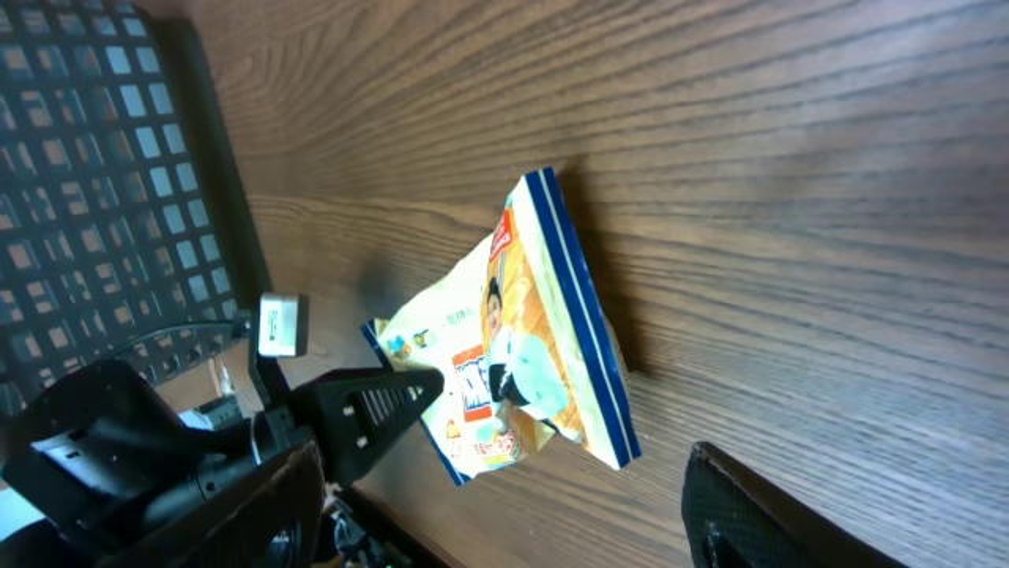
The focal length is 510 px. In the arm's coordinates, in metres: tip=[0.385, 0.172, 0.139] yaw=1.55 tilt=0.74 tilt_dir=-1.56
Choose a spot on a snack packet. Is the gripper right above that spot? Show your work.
Snack packet: at (506, 325)
Where the gripper would land: (764, 249)
Gap right in the picture ≈ -0.083 m
Gap up in the picture ≈ -0.043 m
Picture right, in the arm's axes = (cos(yaw), sin(yaw)) = (cos(1.55), sin(1.55)) = (0.021, 1.000)
Picture up, in the arm's axes = (-sin(yaw), cos(yaw)) = (-1.000, 0.021)
Move = gap right × picture right + gap up × picture up = -0.083 × (0.021, 1.000) + (-0.043) × (-1.000, 0.021) = (0.041, -0.084) m
Goal = tip + move = (0.385, 0.172) + (0.041, -0.084) = (0.426, 0.088) m
Distance to move = √(0.041² + (-0.084)²) = 0.093 m
Lined up (within 0.02 m)? 0.093 ≥ 0.02, so no
